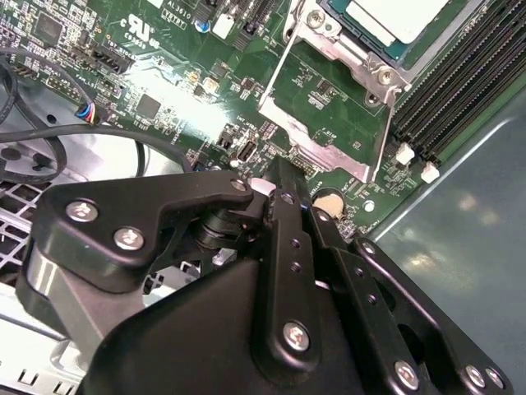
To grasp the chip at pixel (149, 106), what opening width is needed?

approx. 1.1 centimeters

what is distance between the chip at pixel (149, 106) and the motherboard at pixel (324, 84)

approx. 9.8 centimeters

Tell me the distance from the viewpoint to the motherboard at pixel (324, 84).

approx. 17.5 centimeters

